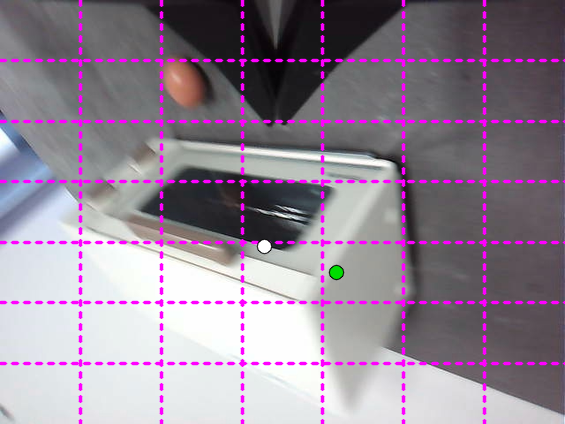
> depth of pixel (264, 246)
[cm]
approx. 35.2 centimeters
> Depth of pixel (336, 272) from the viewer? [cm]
approx. 31.7 centimeters
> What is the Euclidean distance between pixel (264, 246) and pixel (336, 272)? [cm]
approx. 7.0 centimeters
